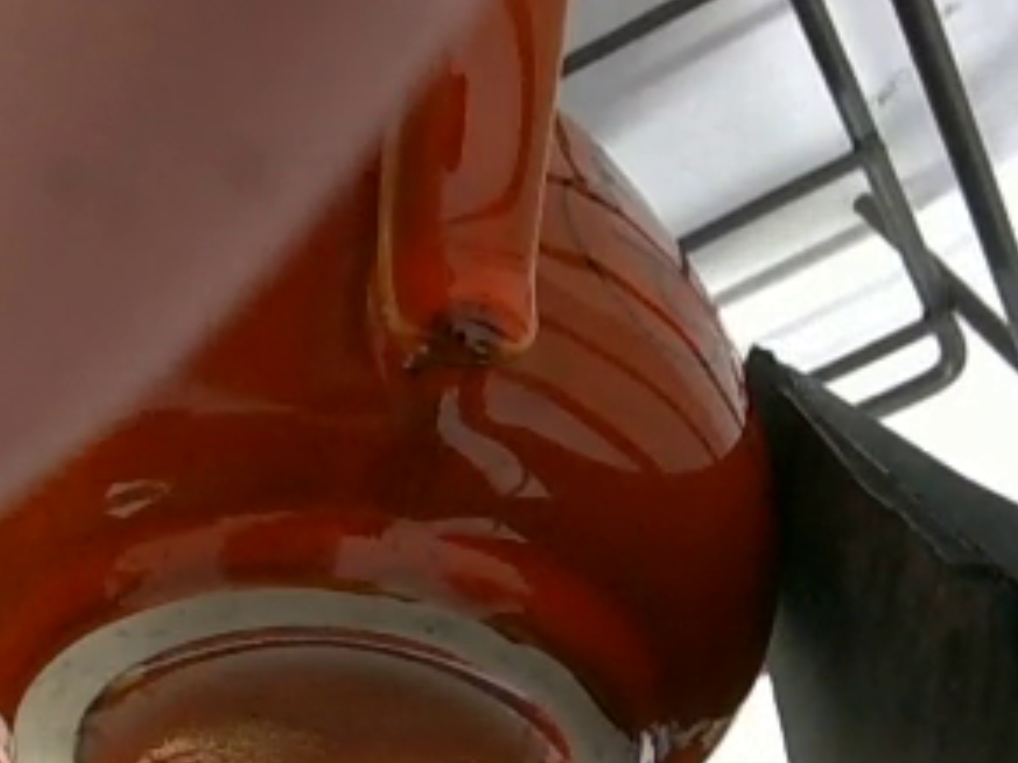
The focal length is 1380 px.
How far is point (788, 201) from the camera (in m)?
0.202
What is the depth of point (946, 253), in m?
0.209
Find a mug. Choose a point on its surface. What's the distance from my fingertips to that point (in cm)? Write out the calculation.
Where the fingertips would meet: pixel (341, 391), depth ≈ 14.9 cm
Mug: pixel (400, 603), depth ≈ 10.1 cm
Forward = object depth − fingertip depth = 10.1 − 14.9 = -4.8 cm
Right of the fingertips ≈ 0.6 cm
Down from the fingertips ≈ 1.0 cm
Total distance = √(forward² + right² + down²) = √((-4.8)² + 0.6² + 1.0²) = 4.9 cm
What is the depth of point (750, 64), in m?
0.189
